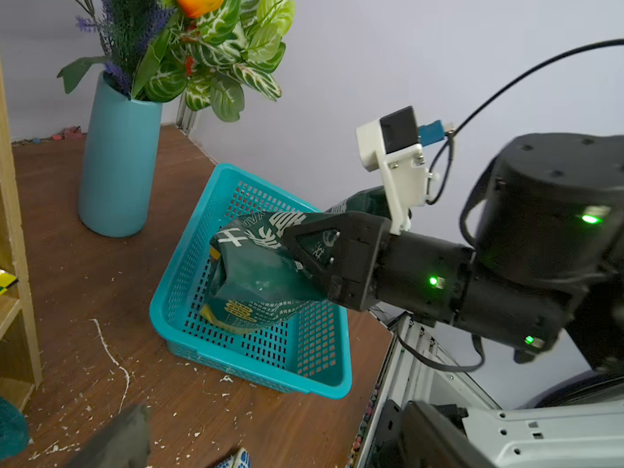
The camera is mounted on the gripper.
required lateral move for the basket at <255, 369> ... left
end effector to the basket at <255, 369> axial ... 18.9 cm
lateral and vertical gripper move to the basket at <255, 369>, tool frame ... left: 1.7 cm, down: 18.7 cm
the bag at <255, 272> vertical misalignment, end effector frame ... down: 4.7 cm
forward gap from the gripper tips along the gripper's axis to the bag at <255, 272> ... 16.1 cm
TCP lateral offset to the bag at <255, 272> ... left: 1.3 cm
